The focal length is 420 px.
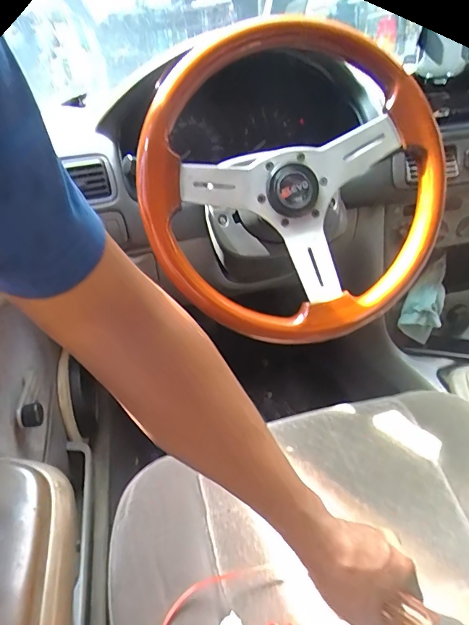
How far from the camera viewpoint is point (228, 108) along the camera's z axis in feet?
2.283

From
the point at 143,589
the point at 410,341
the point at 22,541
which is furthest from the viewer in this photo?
the point at 410,341

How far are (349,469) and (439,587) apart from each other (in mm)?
151

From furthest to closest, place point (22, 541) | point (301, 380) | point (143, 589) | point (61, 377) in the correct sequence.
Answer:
point (301, 380) > point (61, 377) > point (143, 589) > point (22, 541)

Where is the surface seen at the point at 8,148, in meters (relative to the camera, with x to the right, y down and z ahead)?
(-0.108, -0.078, 0.199)

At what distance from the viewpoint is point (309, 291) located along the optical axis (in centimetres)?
46.3

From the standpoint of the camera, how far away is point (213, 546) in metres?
0.498

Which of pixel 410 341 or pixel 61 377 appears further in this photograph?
pixel 410 341

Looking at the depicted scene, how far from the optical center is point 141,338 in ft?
0.919

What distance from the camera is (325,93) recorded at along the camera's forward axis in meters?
0.625

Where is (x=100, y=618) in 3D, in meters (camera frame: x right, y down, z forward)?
(-0.177, 0.404, 0.551)

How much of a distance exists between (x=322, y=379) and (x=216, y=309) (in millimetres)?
629

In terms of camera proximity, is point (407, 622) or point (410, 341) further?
point (410, 341)

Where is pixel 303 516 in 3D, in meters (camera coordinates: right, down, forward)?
(0.054, 0.160, 0.327)

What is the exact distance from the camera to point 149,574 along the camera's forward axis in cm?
45.3

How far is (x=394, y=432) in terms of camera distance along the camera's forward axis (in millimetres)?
582

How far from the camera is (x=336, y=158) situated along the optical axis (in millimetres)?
462

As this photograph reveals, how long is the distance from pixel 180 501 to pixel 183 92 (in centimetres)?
46.3

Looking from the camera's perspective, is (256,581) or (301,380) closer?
(256,581)

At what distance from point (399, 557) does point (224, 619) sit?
203mm

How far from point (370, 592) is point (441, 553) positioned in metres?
0.198

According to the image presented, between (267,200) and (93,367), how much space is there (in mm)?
267

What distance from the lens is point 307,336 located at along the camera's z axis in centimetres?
45.4
